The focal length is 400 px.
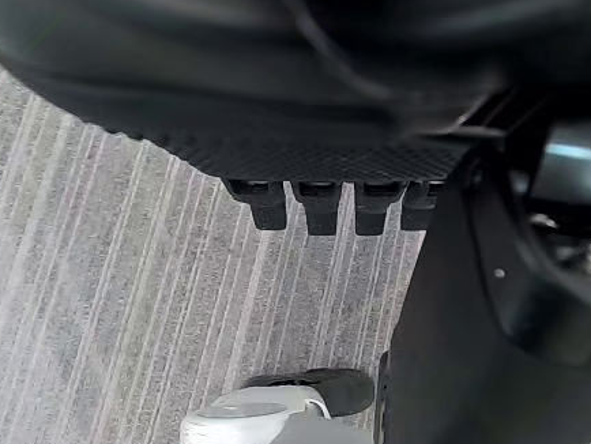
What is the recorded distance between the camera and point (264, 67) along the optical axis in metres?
0.049

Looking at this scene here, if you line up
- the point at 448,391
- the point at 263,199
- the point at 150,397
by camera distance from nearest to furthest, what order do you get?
the point at 448,391 → the point at 263,199 → the point at 150,397

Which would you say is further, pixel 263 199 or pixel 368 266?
pixel 368 266

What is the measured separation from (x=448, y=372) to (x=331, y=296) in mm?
569

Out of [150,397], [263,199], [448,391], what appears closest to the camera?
[448,391]

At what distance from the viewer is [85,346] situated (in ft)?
1.928

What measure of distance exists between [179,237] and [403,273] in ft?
1.139

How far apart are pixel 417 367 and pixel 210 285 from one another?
1.882 feet

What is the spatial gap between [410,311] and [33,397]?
658 mm

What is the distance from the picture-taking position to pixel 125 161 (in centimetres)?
65.6

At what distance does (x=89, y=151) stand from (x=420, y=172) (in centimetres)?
66.8

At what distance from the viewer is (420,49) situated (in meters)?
0.044

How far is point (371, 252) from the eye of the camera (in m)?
0.638

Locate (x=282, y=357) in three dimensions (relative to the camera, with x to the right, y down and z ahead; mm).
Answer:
(-19, 201, 593)

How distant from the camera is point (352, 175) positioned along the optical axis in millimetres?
81

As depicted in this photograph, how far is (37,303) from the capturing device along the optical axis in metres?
0.599

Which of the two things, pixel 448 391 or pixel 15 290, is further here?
pixel 15 290

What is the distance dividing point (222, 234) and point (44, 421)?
1.130ft

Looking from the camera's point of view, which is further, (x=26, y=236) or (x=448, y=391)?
(x=26, y=236)

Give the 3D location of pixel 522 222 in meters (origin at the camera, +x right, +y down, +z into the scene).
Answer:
(0.028, 0.000, 0.048)

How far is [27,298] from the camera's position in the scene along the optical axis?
23.61 inches

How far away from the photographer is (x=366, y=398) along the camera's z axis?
559mm

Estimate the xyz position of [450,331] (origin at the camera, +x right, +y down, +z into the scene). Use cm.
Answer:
(2.3, 1.6, 5.7)
